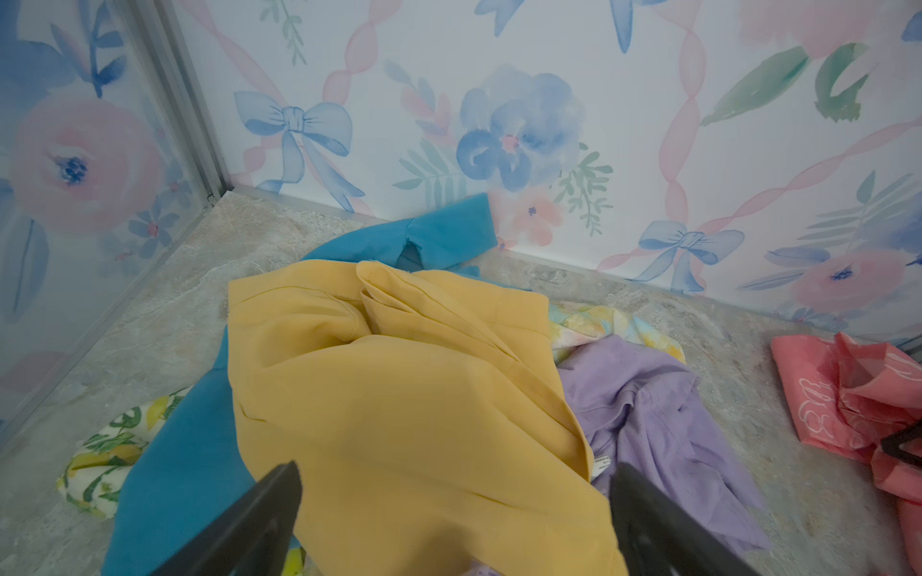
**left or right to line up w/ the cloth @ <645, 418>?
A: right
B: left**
A

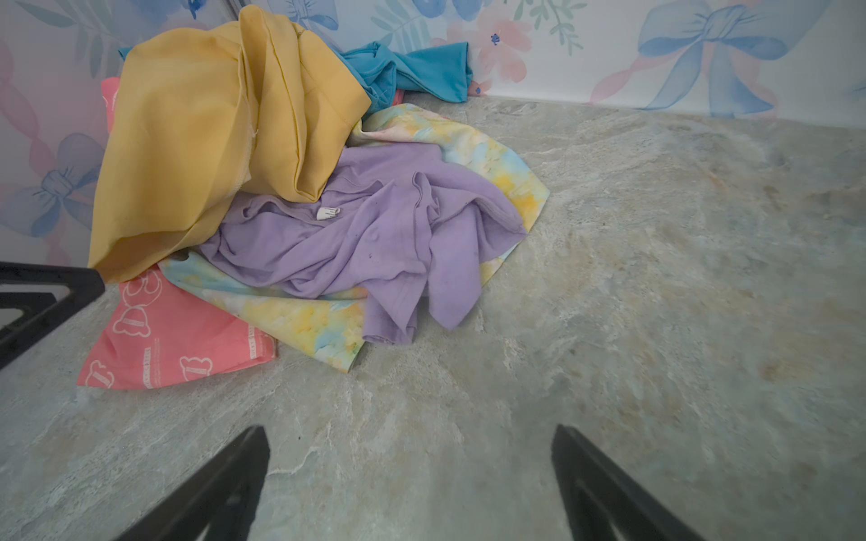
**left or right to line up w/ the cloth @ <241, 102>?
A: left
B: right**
A

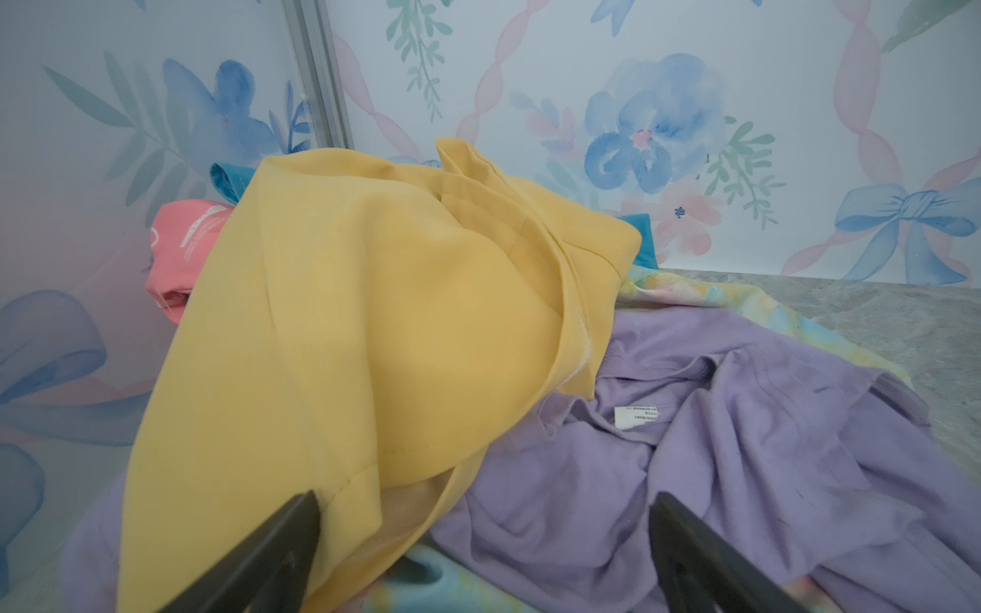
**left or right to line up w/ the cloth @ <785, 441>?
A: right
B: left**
A

